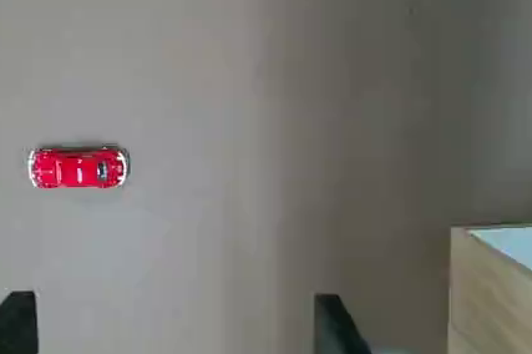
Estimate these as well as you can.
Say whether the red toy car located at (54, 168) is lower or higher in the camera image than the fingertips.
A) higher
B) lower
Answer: A
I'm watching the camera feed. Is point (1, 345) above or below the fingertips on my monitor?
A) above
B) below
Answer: B
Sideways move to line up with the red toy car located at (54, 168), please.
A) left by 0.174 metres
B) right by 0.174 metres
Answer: A
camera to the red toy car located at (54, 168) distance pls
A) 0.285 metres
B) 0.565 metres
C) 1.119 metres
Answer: B
